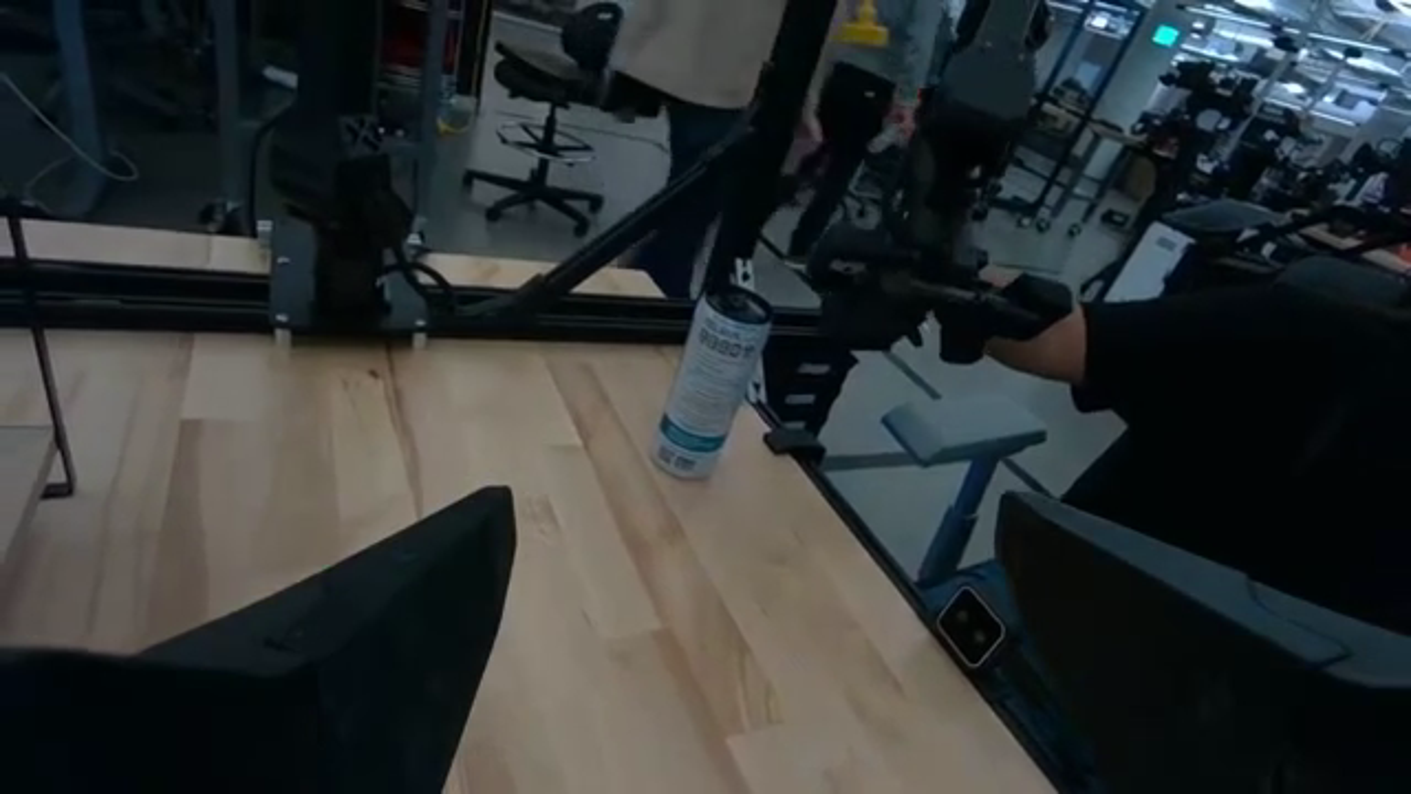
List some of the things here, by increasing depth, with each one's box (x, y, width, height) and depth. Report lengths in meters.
- white spray can: [653, 285, 119, 194]; 0.513 m
- black office chair: [463, 2, 161, 234]; 3.146 m

